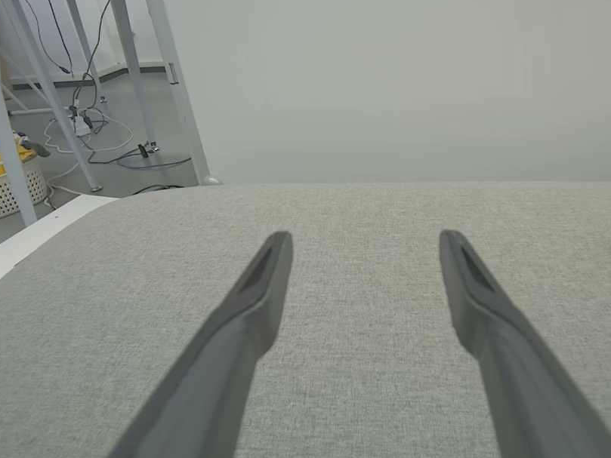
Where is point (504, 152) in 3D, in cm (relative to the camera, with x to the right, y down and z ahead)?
(33.6, -13.0, 58.5)

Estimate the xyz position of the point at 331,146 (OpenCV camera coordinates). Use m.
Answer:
(0.048, -0.147, 0.650)

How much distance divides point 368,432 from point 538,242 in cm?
20.7

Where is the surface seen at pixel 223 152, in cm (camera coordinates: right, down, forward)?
(-15.0, -14.3, 70.7)

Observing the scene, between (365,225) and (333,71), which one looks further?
(333,71)

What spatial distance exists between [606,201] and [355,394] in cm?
32.1

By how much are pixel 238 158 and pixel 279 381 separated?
1.806 ft

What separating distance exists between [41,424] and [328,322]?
0.560ft

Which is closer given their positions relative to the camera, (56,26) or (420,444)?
(420,444)

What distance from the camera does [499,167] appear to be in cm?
60.2

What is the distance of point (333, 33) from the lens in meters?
0.54

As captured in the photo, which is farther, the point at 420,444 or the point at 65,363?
the point at 65,363

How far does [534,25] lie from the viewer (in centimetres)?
47.1

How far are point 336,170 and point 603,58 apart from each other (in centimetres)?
44.9

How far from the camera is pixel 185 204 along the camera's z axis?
1.381 feet

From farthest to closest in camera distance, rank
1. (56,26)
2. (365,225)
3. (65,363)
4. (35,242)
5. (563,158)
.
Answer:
(56,26)
(35,242)
(563,158)
(365,225)
(65,363)

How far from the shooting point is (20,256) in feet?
2.35

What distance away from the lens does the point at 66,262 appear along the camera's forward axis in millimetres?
361

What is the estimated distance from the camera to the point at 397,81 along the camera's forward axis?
55.8 centimetres

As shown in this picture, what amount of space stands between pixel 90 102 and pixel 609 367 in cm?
267.7

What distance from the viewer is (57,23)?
2.23 m

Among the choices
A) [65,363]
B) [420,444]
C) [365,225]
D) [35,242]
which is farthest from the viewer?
[35,242]

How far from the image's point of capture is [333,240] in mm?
318
